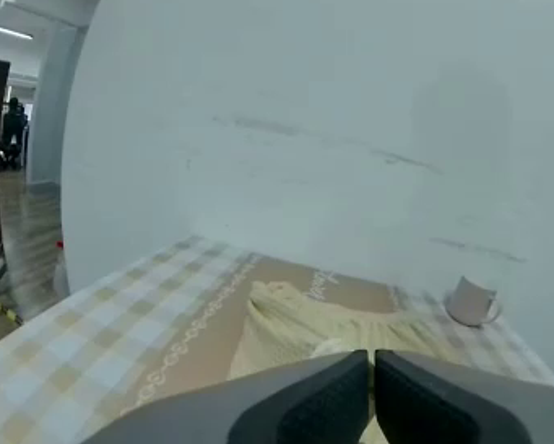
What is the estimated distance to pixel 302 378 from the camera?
0.267ft

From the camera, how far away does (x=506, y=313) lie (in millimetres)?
431

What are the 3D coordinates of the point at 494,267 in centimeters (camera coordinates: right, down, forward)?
(51.2, 11.0, 42.5)

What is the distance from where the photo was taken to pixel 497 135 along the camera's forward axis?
1.222ft

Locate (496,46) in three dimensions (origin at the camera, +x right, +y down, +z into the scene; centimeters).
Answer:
(44.1, -41.5, 33.1)

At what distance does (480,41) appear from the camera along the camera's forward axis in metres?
0.343

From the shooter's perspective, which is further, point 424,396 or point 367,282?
point 367,282

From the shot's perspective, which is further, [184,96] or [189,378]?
[184,96]

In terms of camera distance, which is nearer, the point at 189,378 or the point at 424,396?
the point at 424,396

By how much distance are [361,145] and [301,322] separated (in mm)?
362

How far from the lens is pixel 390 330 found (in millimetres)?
351

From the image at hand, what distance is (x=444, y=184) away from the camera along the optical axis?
0.435 m

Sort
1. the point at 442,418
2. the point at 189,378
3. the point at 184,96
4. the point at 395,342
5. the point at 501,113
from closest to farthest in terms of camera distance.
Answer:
1. the point at 442,418
2. the point at 189,378
3. the point at 395,342
4. the point at 501,113
5. the point at 184,96

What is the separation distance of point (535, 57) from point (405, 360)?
28.30 inches

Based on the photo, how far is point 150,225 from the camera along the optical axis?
67.3 centimetres

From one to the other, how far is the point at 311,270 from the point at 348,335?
0.708 ft

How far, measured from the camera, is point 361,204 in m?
0.499

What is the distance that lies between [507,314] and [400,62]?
0.698 m

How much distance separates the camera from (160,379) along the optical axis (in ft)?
0.791

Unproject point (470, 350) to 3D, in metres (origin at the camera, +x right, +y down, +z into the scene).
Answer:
(0.309, 0.224, 0.292)

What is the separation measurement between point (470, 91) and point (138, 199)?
0.843 m

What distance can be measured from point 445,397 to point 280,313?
13.49 inches

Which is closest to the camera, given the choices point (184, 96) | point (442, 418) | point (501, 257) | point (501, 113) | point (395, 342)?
point (442, 418)
